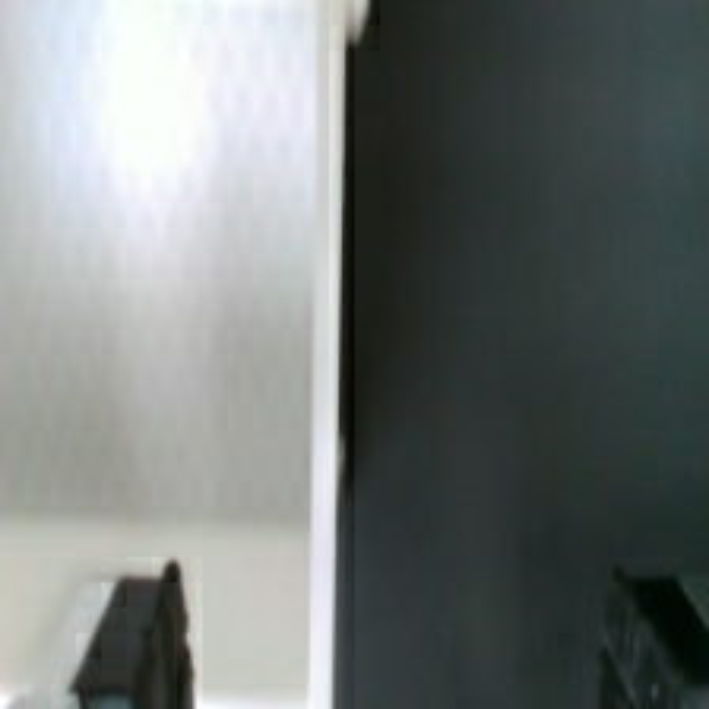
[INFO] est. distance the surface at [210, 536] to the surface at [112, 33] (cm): 8
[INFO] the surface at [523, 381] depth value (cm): 14
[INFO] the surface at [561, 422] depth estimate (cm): 14
